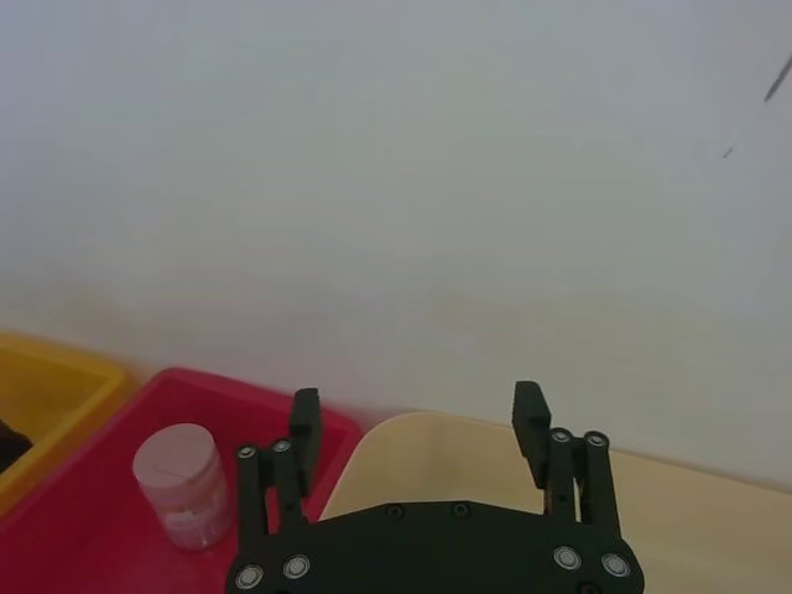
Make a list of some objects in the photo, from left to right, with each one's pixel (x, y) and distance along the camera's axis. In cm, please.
1. black object: [14, 444], 35.7 cm
2. yellow plastic bin: [53, 395], 42.3 cm
3. red plastic bin: [88, 527], 34.0 cm
4. pink lidded jar: [178, 469], 30.4 cm
5. black object: [577, 546], 8.9 cm
6. beige plastic bin: [689, 531], 33.1 cm

